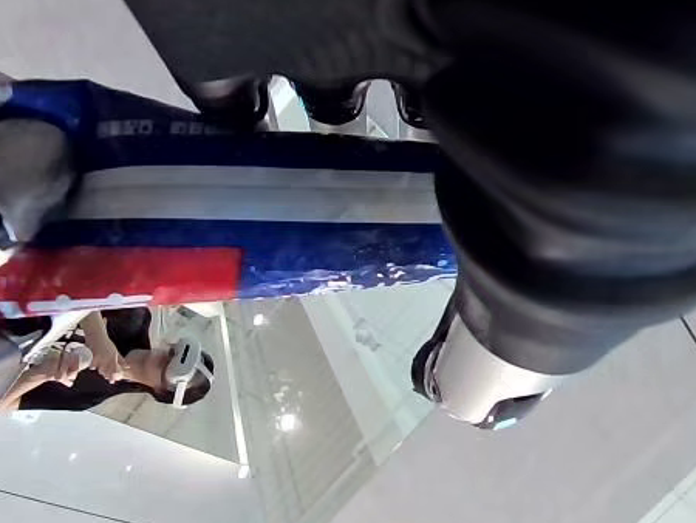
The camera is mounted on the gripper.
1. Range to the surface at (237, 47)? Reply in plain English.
The distance between the camera and the surface at (237, 47) comes out to 3.0 inches.
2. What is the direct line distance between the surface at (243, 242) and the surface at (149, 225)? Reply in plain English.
The segment joining the surface at (243, 242) and the surface at (149, 225) has a length of 0.8 inches.
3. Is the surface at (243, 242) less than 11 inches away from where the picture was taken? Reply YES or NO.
YES.
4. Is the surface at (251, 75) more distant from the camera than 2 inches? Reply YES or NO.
YES.
